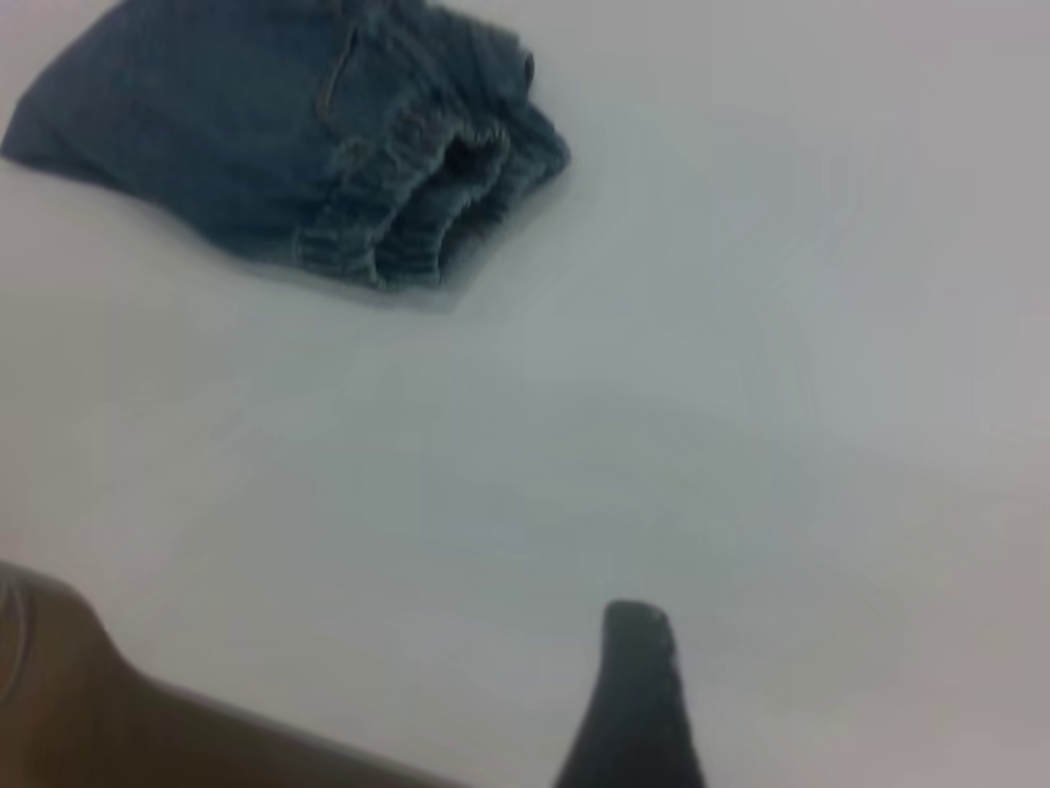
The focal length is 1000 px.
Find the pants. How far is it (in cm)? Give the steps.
Position in the image: (278, 132)
Edges: (52, 62), (546, 180)
Span in pixels = sqrt((546 - 52)^2 + (180 - 62)^2) = 508 px
Actual span: about 28.8 cm
Depth = focal length * actual span / span in pixels = 1000 * 28.8 / 508 = 56.7 cm
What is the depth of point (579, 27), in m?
0.63
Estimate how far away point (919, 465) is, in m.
0.47
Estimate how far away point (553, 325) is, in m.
0.51
